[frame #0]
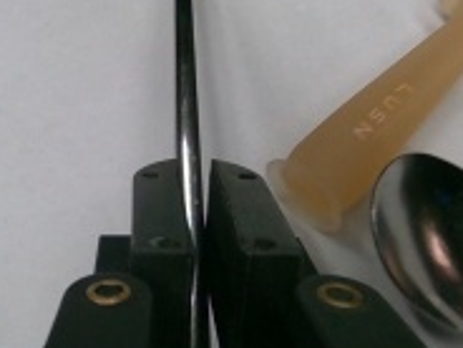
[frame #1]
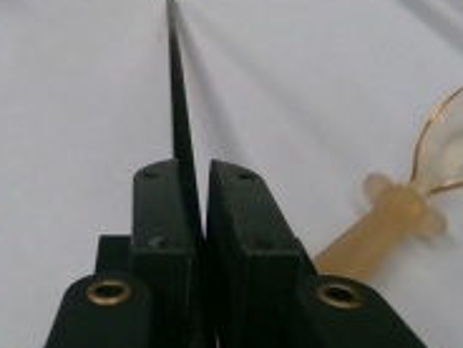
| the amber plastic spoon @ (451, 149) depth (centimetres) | 20 |
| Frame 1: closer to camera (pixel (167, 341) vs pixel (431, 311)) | pixel (167, 341) |
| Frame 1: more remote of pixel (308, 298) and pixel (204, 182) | pixel (204, 182) |
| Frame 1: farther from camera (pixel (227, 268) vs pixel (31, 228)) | pixel (31, 228) |
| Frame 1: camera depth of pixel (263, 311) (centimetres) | 8 |
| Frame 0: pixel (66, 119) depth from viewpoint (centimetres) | 14 |
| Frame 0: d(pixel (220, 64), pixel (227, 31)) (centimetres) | 1 |
